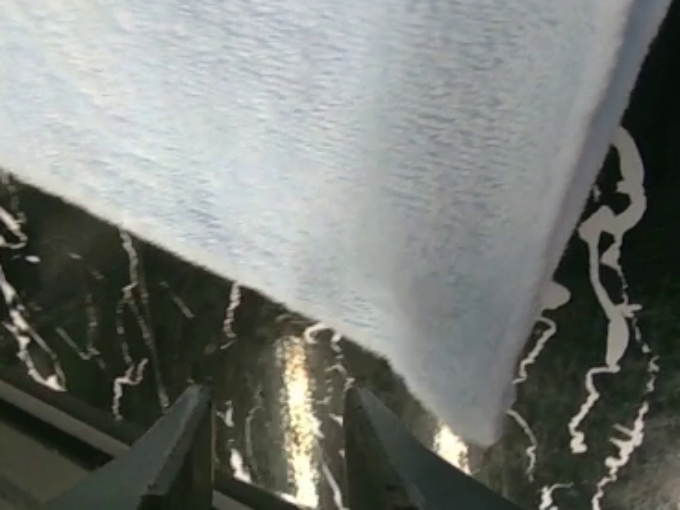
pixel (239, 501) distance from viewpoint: 258 millimeters
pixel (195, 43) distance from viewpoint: 177 millimeters
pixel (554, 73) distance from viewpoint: 135 millimeters
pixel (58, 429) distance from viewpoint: 315 millimeters
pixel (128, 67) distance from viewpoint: 192 millimeters
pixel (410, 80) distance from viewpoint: 151 millimeters
